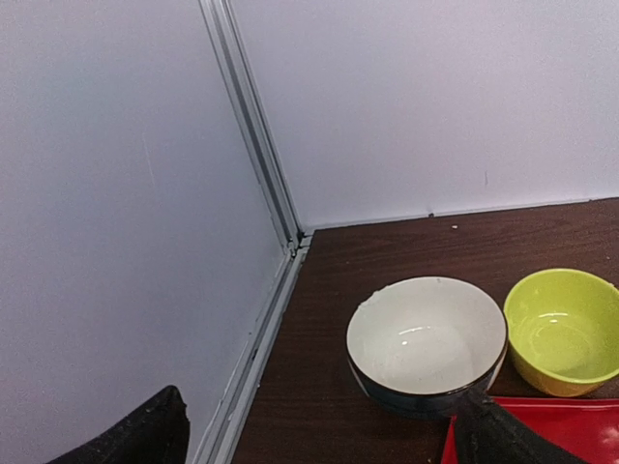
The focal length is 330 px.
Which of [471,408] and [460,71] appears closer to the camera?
[471,408]

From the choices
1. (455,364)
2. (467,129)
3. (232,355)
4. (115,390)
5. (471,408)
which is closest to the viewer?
(471,408)

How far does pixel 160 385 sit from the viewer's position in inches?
9.18

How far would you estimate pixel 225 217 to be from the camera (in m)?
0.37

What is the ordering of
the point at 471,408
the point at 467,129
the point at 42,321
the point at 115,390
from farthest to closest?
the point at 467,129
the point at 115,390
the point at 42,321
the point at 471,408

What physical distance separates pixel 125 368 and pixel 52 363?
0.208 feet

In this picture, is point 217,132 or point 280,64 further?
point 280,64

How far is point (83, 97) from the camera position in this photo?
7.20 inches

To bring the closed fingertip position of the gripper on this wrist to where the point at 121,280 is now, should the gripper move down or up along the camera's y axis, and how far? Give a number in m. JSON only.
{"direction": "up", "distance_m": 0.024}

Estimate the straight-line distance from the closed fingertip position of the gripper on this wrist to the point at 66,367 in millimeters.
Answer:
175

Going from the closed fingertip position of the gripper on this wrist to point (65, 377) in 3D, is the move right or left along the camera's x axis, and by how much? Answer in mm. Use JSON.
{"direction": "left", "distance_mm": 161}

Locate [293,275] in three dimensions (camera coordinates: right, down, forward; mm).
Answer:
(-32, 45, 431)

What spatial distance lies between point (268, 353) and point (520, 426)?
0.913 feet

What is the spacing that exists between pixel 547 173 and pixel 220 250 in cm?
47.1

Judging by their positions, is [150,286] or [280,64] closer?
[150,286]

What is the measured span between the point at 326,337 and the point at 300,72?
0.34 m

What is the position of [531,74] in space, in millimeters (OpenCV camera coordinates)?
(287, -224, 334)

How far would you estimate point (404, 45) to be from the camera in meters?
0.36

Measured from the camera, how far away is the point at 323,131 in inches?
17.50

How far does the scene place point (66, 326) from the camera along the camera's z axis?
16.2cm

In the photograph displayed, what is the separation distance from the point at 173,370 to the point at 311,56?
0.40 meters

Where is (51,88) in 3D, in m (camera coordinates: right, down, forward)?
(-0.182, -0.105, 0.154)

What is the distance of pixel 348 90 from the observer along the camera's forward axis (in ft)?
1.33

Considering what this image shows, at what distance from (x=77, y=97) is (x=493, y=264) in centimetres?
42.6

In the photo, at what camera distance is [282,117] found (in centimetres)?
44.3

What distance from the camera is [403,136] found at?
425 mm

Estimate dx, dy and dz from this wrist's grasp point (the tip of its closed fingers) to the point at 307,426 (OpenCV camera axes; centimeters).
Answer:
(-1.0, 9.5, 14.0)
